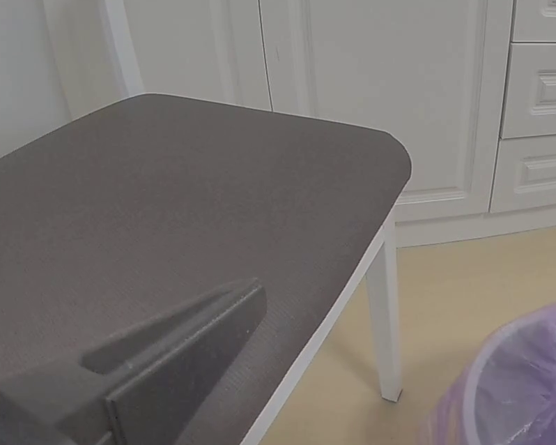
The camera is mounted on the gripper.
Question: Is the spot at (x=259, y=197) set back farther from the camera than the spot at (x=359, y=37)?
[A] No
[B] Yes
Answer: [A] No

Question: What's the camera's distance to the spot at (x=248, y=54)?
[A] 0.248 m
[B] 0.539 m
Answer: [B] 0.539 m

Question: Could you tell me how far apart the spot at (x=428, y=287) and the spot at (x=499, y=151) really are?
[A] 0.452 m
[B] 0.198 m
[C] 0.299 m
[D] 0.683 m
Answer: [C] 0.299 m

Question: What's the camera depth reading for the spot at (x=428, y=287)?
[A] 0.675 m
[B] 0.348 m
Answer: [A] 0.675 m

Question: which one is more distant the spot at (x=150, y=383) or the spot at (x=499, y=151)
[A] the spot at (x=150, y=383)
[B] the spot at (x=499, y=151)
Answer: [B] the spot at (x=499, y=151)

